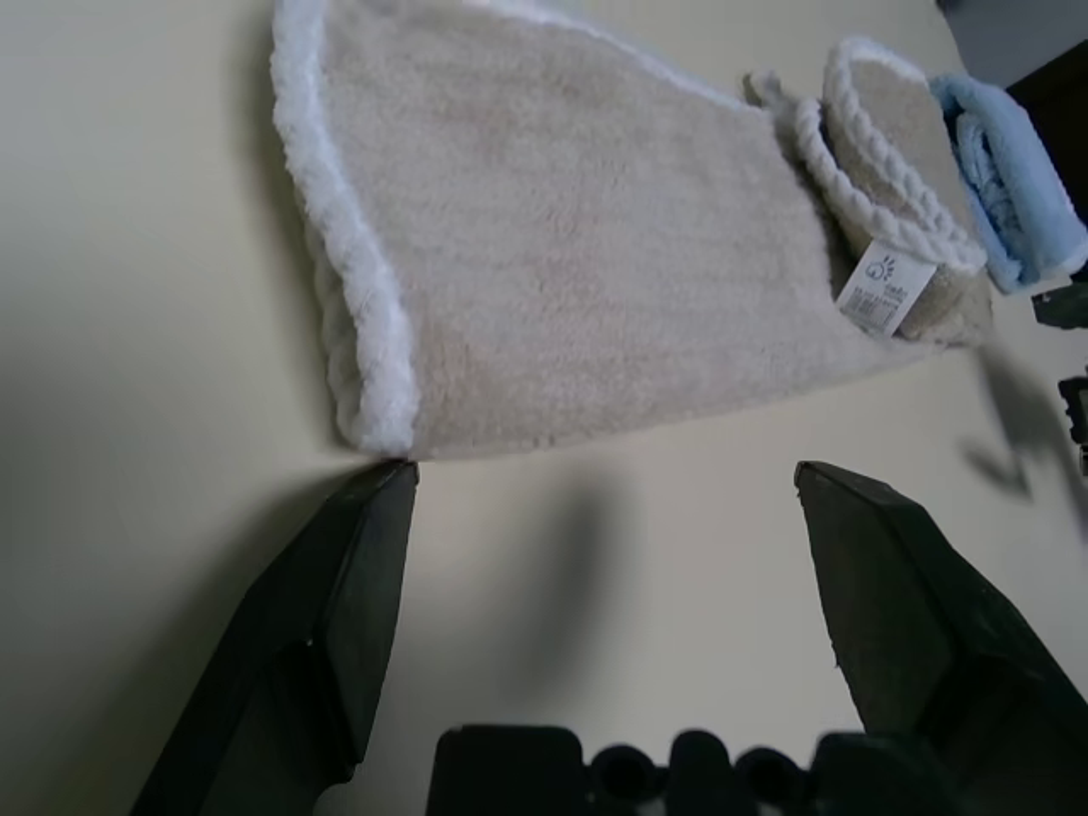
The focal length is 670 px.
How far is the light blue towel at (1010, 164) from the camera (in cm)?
48.6
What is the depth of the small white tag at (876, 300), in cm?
26.0
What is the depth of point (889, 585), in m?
0.090
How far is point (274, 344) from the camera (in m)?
0.123
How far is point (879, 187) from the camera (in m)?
0.283
